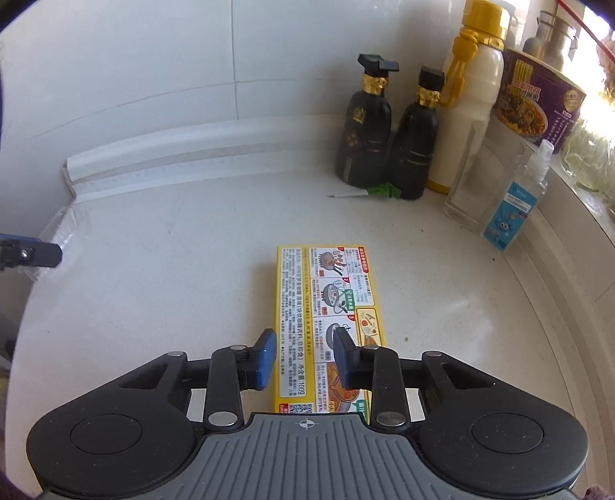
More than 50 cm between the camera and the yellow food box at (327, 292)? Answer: no
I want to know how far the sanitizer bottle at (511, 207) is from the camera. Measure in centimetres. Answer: 23.7 cm
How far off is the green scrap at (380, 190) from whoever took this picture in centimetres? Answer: 31.7 cm
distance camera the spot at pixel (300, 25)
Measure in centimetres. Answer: 22.3 cm
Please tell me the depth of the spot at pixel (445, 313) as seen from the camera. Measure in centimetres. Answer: 22.8 cm
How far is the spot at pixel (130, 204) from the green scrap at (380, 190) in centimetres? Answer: 30.3 cm
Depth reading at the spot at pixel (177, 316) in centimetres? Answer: 21.0 cm
